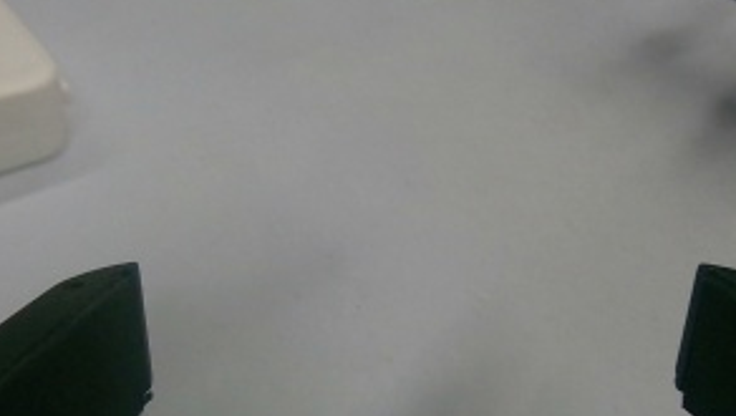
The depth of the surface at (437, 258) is 0.19 meters.
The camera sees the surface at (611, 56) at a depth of 0.35 meters.
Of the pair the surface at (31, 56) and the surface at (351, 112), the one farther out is the surface at (351, 112).
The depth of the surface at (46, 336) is 0.06 meters.
